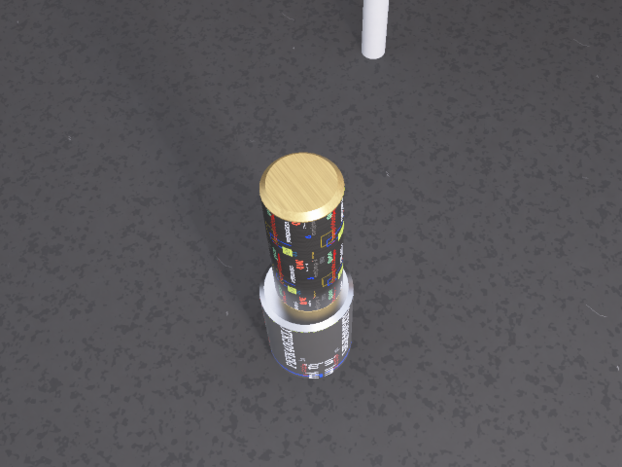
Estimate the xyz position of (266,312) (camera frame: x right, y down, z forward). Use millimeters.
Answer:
(-34, 61, 531)

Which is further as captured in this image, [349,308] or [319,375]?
[319,375]

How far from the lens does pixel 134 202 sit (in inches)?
28.31

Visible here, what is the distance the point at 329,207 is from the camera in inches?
16.42

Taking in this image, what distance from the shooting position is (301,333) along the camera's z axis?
524 millimetres

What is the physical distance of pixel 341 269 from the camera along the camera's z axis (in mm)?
503

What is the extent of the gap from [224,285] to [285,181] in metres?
0.261

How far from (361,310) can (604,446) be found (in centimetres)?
23.4

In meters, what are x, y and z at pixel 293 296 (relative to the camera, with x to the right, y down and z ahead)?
(-0.013, 0.046, 0.504)

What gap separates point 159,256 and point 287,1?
390 mm

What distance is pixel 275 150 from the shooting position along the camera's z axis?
75.0 centimetres

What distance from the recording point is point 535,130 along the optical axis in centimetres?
75.3

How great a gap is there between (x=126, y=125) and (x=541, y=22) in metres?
0.512

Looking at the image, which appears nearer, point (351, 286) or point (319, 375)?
point (351, 286)

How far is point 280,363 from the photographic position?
0.606 metres

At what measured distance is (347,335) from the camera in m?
0.574

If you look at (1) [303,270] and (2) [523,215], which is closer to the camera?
(1) [303,270]
